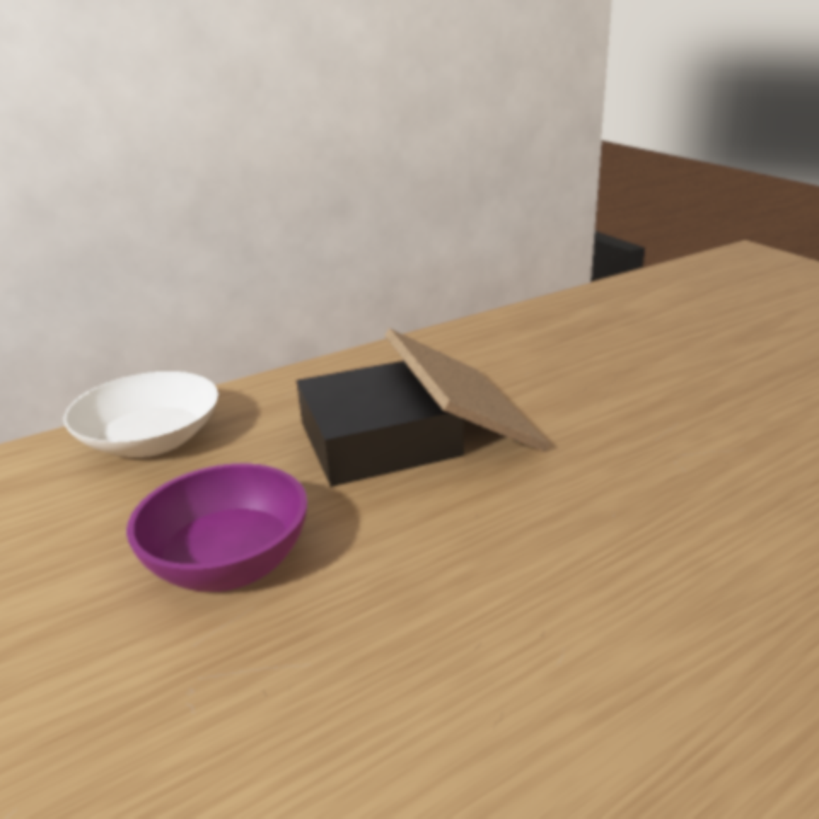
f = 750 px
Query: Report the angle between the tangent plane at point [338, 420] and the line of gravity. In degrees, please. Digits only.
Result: 90
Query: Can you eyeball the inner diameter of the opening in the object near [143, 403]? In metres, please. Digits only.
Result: 0.11
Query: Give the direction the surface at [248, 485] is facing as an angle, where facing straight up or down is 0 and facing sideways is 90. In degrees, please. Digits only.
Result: 68
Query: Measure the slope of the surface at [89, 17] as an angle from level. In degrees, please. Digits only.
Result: 90
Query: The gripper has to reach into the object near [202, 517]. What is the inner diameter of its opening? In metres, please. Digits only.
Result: 0.10
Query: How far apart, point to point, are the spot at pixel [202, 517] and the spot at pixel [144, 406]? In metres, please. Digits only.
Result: 0.18
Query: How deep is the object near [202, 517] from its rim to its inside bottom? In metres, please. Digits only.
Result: 0.03
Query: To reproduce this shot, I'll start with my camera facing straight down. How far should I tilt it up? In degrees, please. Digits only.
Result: 61
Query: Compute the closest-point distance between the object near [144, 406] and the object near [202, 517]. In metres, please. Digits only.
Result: 0.07
